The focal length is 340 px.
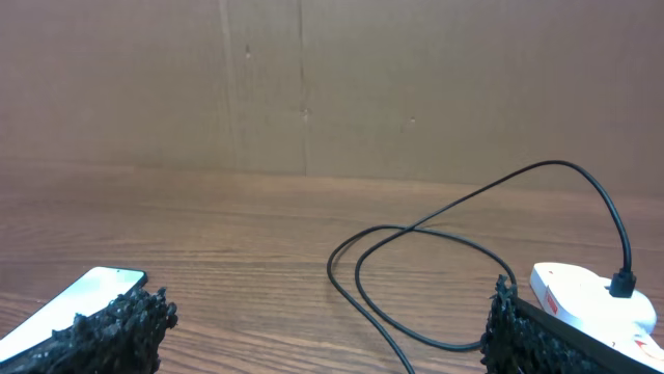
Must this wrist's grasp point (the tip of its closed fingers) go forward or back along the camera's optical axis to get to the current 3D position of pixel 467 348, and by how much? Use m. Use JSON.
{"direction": "forward", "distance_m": 0.200}

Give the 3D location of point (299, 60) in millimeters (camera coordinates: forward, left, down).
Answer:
(583, 52, -216)

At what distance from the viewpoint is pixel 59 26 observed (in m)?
0.64

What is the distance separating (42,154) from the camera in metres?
0.77

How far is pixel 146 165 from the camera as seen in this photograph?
2.381ft

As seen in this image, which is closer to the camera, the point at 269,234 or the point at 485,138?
the point at 269,234

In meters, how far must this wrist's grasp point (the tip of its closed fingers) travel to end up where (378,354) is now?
0.23

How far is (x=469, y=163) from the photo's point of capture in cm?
59.3

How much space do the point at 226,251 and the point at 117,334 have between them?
1.234 feet

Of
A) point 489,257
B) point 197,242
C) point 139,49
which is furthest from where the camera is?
point 139,49

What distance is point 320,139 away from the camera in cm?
63.0

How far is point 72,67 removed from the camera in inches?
26.36

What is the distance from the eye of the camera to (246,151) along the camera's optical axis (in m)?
0.67

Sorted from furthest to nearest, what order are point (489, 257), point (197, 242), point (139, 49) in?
point (139, 49) → point (197, 242) → point (489, 257)

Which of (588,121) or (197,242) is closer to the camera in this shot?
(197,242)

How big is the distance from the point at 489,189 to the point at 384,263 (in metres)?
0.29

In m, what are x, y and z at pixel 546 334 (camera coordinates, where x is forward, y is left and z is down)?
(0.071, -0.046, 0.032)

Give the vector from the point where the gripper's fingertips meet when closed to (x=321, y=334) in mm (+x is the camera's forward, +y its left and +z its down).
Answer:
(221, 7, 105)

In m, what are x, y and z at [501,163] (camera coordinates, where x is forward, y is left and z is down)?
(0.583, -0.300, -0.038)

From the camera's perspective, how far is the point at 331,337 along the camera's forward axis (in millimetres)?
312

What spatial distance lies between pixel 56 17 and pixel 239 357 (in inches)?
28.78

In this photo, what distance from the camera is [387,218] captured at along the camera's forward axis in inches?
19.86

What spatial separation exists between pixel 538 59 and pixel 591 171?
0.696ft

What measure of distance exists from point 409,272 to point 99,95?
27.41 inches

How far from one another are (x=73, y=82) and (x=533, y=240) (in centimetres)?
87.9

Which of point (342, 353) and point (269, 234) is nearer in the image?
point (342, 353)

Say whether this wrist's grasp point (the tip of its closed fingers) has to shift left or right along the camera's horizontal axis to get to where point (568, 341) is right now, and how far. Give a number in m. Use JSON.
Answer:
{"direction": "right", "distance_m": 0.048}
